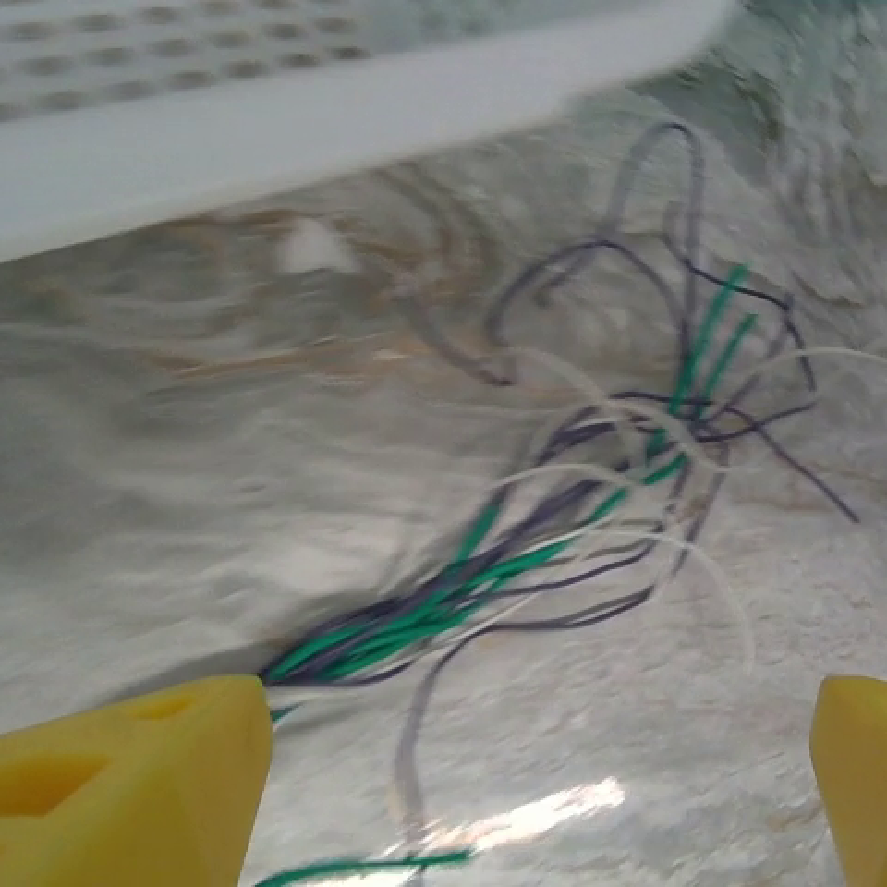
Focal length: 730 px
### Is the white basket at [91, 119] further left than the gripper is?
yes

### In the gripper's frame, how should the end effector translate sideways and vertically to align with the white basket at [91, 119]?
Left 2.4 in, then up 2.7 in.

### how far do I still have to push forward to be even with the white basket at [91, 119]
About 1.4 in.

